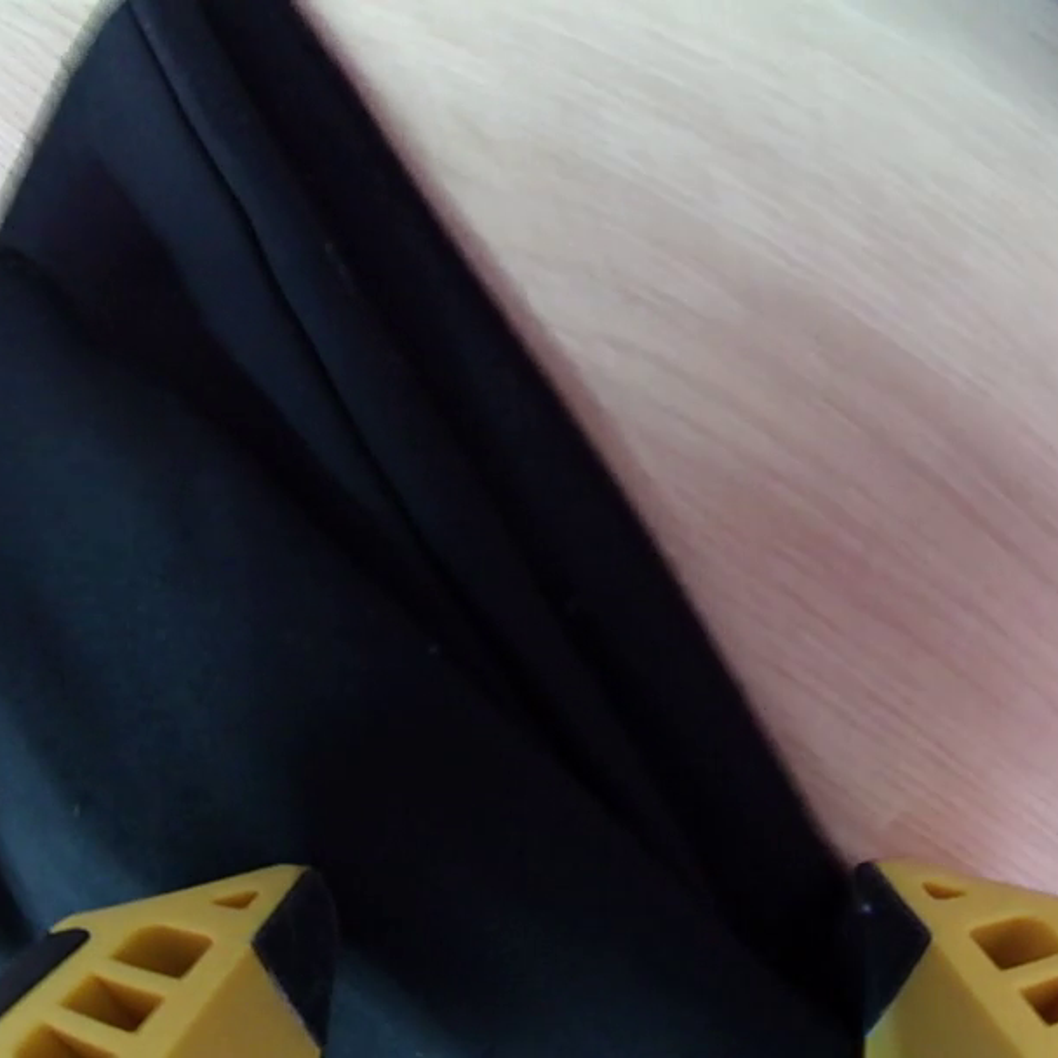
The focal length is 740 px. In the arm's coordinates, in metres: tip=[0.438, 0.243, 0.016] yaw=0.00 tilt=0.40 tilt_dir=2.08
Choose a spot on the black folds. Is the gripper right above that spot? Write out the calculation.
Black folds: at (293, 609)
Where the gripper would land: (595, 911)
Error right in the image ≈ -0.039 m
Error up in the image ≈ 0.041 m
Image right, in the arm's axes = (cos(yaw), sin(yaw)) = (cos(0.00), sin(0.00)) = (1.000, 0.000)
Image up, in the arm's axes = (-sin(yaw), cos(yaw)) = (0.000, 1.000)
Move = error right × image right + error up × image up = -0.039 × (1.000, 0.000) + 0.041 × (0.000, 1.000) = (-0.039, 0.041) m
Goal = tip + move = (0.438, 0.243) + (-0.039, 0.041) = (0.399, 0.284) m
Length of the move = √((-0.039)² + 0.041²) = 0.057 m
Lined up (within 0.02 m)? 0.057 ≥ 0.02, so no
